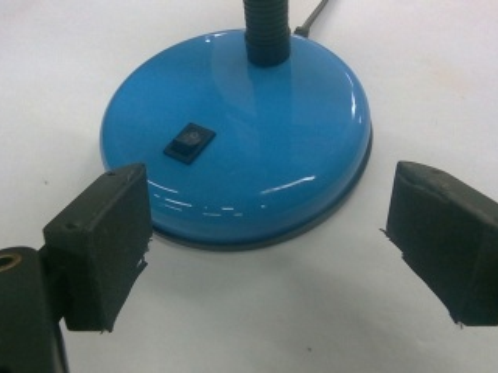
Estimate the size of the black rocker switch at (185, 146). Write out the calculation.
Physical size ≈ 2.0 cm
Opposite edges: (175, 159), (203, 127)
Apparent size = √((203 - 175)² + (159 - 127)²) = 43 px
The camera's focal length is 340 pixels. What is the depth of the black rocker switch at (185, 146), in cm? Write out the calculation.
Distance from the camera = focal length · physical size / apparent size = 340 · 2.0 / 43 = 15.8 cm
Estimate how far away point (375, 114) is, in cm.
18.8
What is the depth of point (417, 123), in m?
0.182
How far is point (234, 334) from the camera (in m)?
0.130
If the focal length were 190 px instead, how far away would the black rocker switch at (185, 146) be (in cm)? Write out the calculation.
Distance from the camera = focal length · physical size / apparent size = 190 · 2.0 / 43 = 8.8 cm
